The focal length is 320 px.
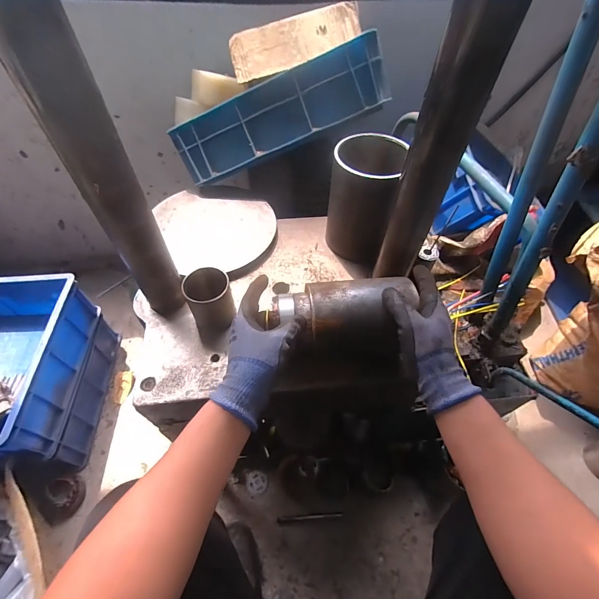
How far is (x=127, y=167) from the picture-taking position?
37.8 centimetres

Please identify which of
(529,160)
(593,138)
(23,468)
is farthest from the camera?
(23,468)

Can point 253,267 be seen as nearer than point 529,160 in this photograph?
No

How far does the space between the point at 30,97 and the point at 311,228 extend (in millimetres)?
474

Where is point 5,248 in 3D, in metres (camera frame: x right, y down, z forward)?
(-0.986, -0.171, 1.087)

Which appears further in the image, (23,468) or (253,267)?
(23,468)

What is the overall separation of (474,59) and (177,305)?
504mm

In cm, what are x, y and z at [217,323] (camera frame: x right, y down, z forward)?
(-12.7, 3.7, 50.5)

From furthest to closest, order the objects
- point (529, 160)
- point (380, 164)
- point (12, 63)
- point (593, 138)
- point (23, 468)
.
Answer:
point (23, 468)
point (380, 164)
point (529, 160)
point (593, 138)
point (12, 63)

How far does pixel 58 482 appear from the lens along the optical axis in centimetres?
76.1

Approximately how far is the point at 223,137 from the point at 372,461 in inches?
30.96

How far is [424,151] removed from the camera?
15.23 inches

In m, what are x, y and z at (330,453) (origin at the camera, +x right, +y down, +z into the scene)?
(0.073, 0.370, 0.777)

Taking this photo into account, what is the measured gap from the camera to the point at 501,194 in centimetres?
58.2

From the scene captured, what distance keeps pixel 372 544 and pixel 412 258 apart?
65.6 cm

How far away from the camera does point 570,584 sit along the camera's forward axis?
276mm

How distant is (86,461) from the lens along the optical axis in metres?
0.815

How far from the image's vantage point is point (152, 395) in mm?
474

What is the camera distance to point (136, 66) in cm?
78.7

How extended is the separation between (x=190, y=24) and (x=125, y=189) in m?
0.577

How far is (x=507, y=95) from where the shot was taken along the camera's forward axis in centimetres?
94.3

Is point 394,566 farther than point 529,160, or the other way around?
point 394,566

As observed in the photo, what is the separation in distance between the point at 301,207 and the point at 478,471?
0.610 meters
